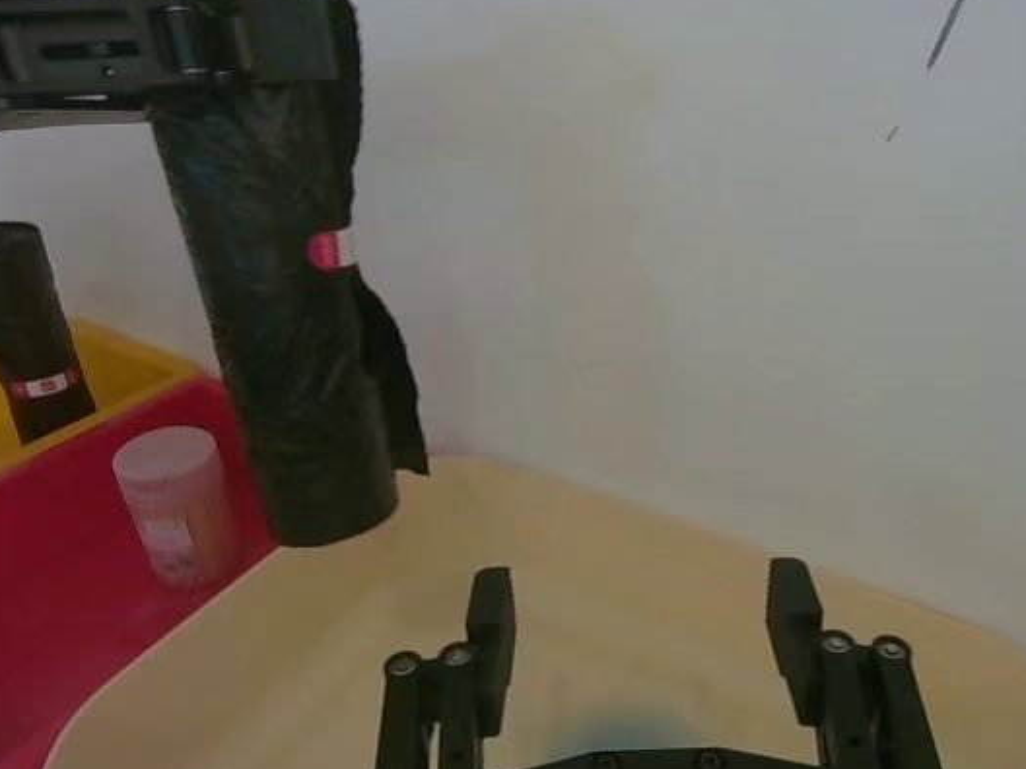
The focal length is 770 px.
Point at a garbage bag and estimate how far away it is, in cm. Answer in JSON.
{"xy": [255, 158], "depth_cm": 19.0}
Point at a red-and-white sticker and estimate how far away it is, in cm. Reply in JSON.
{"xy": [329, 247], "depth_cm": 20.8}
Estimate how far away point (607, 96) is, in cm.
30.9
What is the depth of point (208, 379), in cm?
48.8
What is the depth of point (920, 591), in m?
0.351
